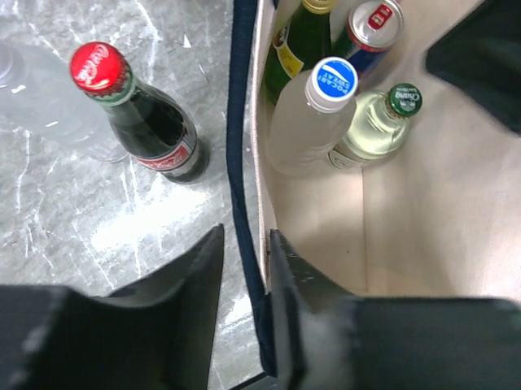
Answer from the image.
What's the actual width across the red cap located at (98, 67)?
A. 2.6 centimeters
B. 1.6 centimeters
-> A
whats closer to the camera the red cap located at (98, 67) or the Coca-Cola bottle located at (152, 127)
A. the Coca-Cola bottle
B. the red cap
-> B
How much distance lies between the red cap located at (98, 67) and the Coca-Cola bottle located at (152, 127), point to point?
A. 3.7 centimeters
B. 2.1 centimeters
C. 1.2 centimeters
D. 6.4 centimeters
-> D
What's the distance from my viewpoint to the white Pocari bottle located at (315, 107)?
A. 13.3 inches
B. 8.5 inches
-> B
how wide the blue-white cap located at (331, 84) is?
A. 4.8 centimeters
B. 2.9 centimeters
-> B
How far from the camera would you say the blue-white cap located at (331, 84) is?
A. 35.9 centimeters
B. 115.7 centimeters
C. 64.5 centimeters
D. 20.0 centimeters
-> D
